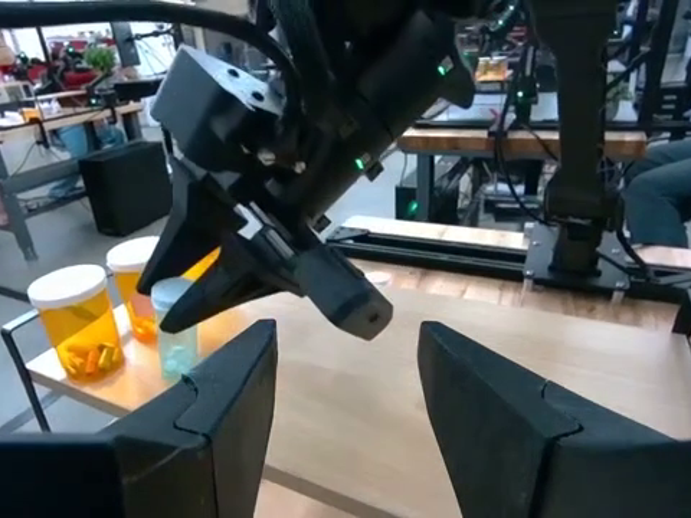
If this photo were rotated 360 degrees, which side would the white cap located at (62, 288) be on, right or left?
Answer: Left
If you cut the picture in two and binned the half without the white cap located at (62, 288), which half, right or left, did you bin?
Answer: Right
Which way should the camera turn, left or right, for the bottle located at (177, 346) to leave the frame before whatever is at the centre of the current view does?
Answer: Right
